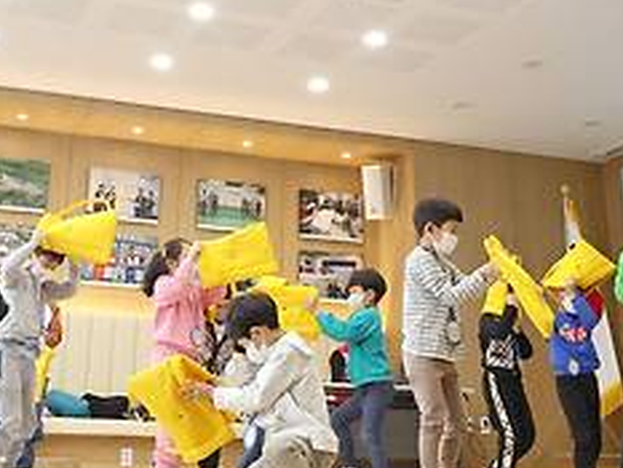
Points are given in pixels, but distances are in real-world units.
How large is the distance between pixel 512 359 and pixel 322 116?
12.3ft

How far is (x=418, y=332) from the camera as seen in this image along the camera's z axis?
4206 mm

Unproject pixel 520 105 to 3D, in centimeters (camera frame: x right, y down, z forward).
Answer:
(191, -120, 857)

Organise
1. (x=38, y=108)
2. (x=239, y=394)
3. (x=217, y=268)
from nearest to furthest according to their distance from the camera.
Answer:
(x=239, y=394) < (x=217, y=268) < (x=38, y=108)

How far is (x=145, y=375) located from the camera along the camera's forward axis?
3.83 m

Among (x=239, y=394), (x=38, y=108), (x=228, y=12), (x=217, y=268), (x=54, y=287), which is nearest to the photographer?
(x=239, y=394)

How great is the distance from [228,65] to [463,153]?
329cm

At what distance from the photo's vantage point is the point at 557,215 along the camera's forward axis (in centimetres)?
1014

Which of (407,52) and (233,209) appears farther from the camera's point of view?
(233,209)

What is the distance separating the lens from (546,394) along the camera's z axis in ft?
31.6

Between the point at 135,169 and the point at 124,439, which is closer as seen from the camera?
the point at 124,439

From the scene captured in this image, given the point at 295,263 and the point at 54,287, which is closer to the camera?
the point at 54,287

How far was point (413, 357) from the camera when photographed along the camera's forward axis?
4.25 metres

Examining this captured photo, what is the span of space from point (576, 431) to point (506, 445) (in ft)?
1.65

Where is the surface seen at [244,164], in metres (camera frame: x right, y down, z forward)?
(-0.72, -0.75, 9.81)

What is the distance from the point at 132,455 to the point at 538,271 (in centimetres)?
474

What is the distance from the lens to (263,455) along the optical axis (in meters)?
3.42

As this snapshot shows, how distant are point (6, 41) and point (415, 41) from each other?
3188 mm

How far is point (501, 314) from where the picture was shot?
5.82 meters

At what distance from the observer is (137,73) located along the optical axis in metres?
7.75

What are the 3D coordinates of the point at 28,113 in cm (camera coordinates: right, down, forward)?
(-266, -113, 849)

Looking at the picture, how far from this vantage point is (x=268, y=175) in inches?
390

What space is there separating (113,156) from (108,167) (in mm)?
127
